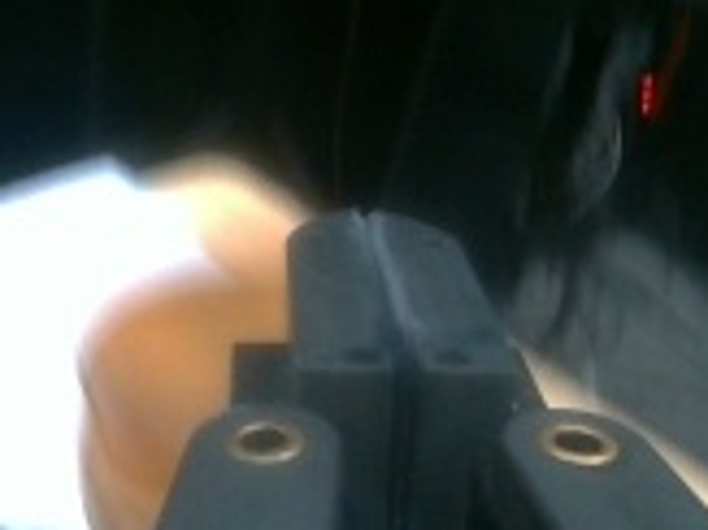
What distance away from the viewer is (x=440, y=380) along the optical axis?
3.17 inches

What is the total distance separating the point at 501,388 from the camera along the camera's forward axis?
8.1cm

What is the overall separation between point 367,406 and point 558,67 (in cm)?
154.2

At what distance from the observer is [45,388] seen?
1.462 feet

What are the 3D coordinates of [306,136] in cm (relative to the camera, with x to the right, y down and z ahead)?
(-7.8, -20.1, 148.5)

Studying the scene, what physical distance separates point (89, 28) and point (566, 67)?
900mm

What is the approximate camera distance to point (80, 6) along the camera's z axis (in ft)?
4.031

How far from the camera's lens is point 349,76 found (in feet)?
4.735

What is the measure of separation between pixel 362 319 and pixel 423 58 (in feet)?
4.548

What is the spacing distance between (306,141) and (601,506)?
144.2cm

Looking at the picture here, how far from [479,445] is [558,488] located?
0.015 metres

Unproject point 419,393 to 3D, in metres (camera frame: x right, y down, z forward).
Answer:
(0.005, 0.011, 0.081)

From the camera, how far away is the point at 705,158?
1866 mm

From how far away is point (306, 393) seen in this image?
0.082 meters

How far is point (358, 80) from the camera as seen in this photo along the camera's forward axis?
1449mm

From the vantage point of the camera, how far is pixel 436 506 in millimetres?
83

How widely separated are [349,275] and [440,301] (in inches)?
0.46

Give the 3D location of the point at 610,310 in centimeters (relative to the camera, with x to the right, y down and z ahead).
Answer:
(49.2, 8.8, 186.9)
